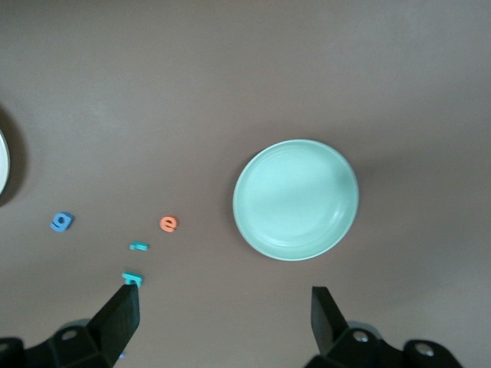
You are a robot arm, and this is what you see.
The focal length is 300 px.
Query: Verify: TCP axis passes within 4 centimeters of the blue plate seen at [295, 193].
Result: Nope
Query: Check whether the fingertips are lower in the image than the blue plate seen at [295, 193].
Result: Yep.
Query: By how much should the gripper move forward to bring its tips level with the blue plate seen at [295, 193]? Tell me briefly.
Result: The blue plate seen at [295, 193]: 32.5 centimeters.
